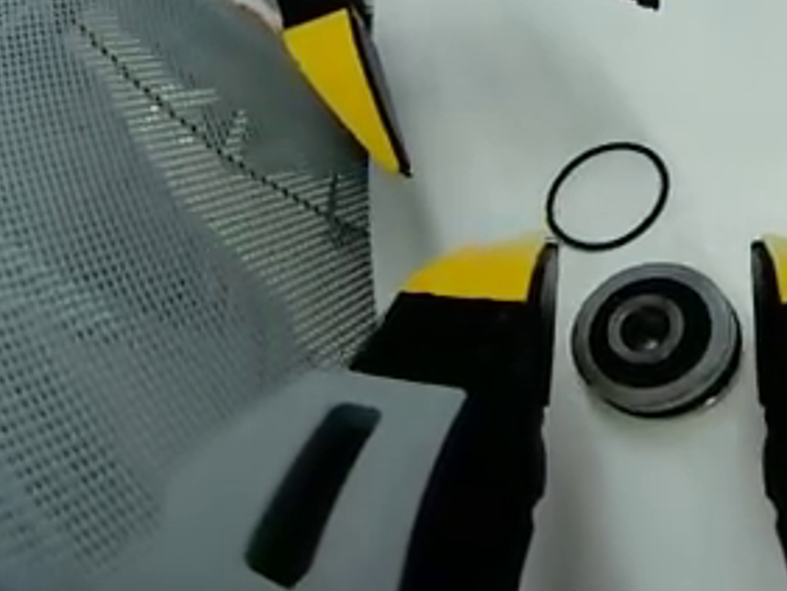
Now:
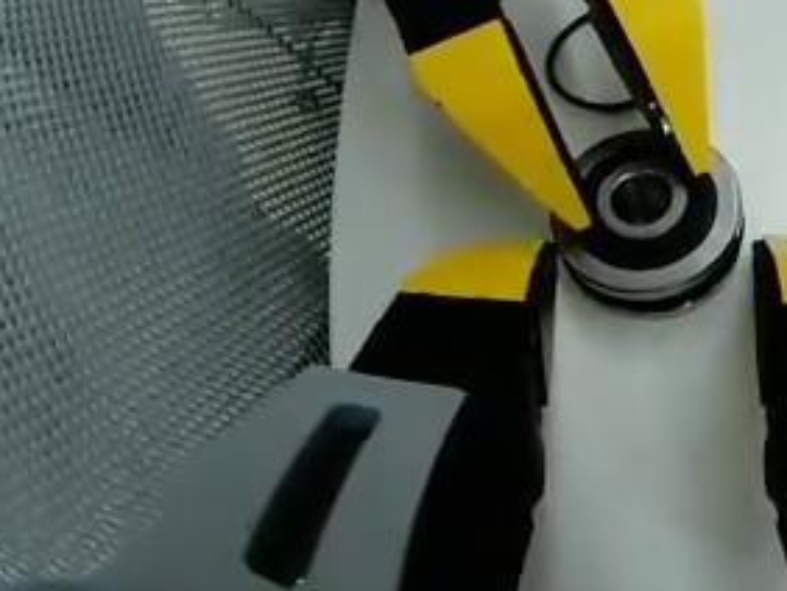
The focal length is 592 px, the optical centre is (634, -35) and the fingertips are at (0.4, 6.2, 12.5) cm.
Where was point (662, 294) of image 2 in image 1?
[673, 403]
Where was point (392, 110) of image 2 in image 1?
[415, 231]
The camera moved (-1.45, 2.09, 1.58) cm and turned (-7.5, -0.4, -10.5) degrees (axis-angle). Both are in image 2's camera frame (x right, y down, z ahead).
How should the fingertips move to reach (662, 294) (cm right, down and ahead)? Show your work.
Same point in image 1: (673, 403)
Lens distortion: too large to triangulate
Depth ≈ 10.8 cm
Right of the camera ≈ 0.6 cm
Down from the camera ≈ 6.8 cm
From the fingertips = (right, down, depth) - fingertips = (0.6, 6.8, 10.8) - (0.4, 6.2, 12.5) = (0.2, 0.6, -1.7) cm
Between the fingers? yes
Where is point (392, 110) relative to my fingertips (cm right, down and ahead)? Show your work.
Same point in image 1: (415, 231)
Lens distortion: too large to triangulate
Depth ≈ 17.4 cm
Right of the camera ≈ -7.8 cm
Down from the camera ≈ 4.6 cm
From the fingertips = (right, down, depth) - fingertips = (-7.8, 4.6, 17.4) - (0.4, 6.2, 12.5) = (-8.2, -1.6, 4.9) cm
Between the fingers? no
